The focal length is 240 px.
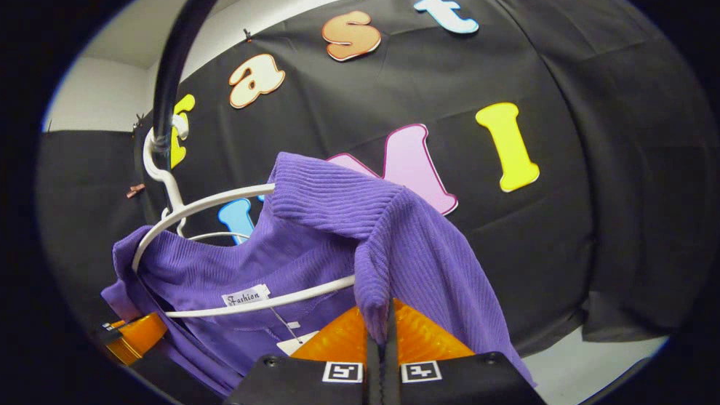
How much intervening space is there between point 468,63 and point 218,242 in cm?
111.6

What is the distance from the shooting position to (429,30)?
569 millimetres

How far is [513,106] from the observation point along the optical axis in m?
0.560

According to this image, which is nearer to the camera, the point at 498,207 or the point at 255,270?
the point at 255,270

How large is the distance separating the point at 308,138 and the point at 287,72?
29.8cm

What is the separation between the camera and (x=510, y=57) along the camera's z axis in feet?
1.773

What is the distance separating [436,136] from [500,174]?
23.2 cm

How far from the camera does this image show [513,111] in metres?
0.562

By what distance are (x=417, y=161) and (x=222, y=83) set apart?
0.795 meters

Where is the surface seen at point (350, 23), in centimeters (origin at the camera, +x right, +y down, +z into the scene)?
(-5.7, -73.2, 60.3)

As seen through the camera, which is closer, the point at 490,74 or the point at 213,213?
the point at 490,74

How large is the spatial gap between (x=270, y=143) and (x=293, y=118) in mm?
114

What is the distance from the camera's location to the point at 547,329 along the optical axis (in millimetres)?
688

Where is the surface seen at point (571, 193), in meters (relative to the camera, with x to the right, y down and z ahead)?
(0.739, -0.025, 0.564)

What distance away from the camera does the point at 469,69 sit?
0.568 metres

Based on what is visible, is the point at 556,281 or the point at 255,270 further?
the point at 556,281

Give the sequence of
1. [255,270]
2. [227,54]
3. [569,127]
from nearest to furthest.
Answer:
[255,270] → [569,127] → [227,54]

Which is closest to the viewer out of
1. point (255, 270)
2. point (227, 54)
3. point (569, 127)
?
point (255, 270)

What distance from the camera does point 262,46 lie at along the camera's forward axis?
64.4 cm

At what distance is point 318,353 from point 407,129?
2.056ft

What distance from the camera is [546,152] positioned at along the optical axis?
0.561 m

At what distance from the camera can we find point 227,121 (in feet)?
2.211

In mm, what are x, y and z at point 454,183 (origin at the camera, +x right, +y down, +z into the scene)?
(261, -59, 604)
